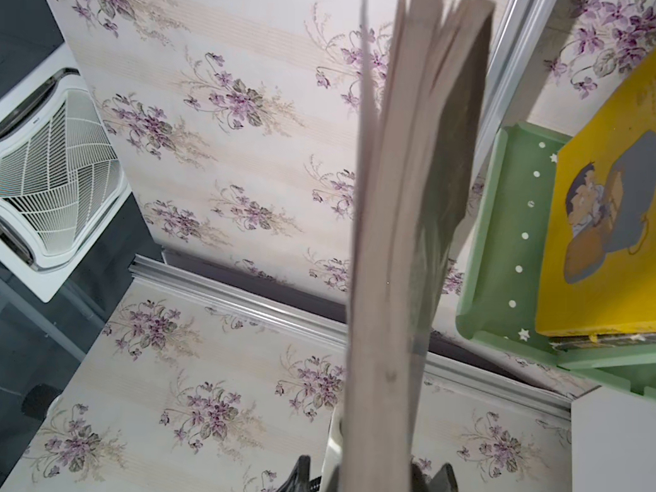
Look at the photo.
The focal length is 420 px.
How far is point (238, 198) from me, looking through this camera?
=> 0.769 m.
What's the distance to point (176, 5) from the camera position?
=> 0.510 m.
What is the Euclidean distance between point (238, 198) and point (99, 369)?
=> 0.413 m.
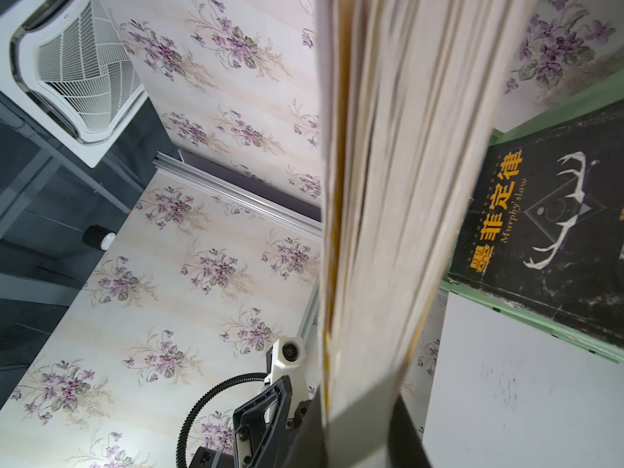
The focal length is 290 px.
How far is point (79, 114) from me, looking through this camera?
=> 2.026 m.
What's the distance to point (42, 93) from the camera position?
=> 1.792 m.
What is the Euclidean distance between point (294, 374) and point (167, 116)?
=> 0.712 m.
